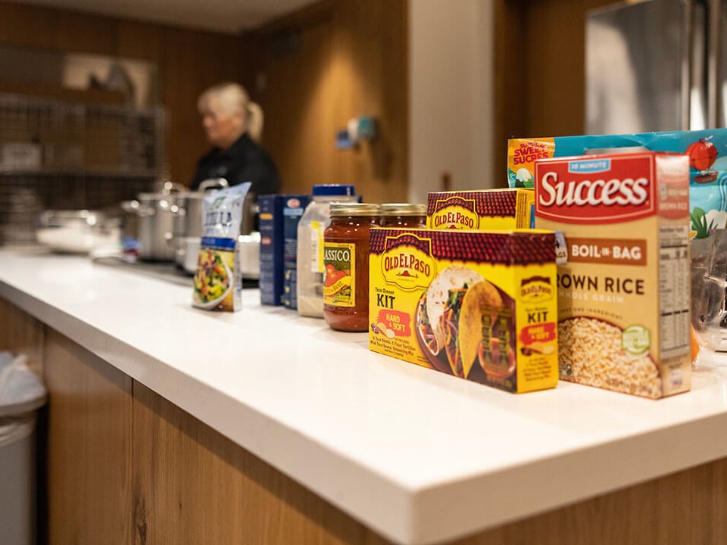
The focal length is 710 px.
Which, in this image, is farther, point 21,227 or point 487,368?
point 21,227

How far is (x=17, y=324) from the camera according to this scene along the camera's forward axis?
5.98 ft

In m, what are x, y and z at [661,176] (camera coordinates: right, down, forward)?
(0.27, -0.09, 0.67)

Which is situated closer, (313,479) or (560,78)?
(313,479)

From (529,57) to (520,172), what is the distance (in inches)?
120

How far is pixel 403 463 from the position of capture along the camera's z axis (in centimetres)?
51

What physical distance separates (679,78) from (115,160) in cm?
333

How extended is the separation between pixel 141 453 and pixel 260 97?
4359mm

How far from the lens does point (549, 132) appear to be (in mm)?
3481

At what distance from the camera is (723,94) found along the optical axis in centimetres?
231

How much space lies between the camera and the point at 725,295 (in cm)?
89

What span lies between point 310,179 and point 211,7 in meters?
1.25

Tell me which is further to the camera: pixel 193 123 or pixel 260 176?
pixel 193 123

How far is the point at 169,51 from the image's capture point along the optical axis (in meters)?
4.78

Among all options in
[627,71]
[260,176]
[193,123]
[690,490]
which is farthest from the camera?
[193,123]

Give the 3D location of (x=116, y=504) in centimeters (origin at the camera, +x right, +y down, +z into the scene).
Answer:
(-39, 37, 110)

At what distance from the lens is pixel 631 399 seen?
69 centimetres

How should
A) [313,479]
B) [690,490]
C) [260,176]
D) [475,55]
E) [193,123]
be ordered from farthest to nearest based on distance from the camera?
1. [193,123]
2. [475,55]
3. [260,176]
4. [690,490]
5. [313,479]

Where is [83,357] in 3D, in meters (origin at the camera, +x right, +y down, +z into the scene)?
(-0.50, 0.15, 1.23)

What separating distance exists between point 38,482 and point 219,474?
40.8 inches

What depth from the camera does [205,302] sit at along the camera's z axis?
127cm

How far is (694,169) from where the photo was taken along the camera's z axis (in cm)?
82

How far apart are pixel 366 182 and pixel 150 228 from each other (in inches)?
79.2
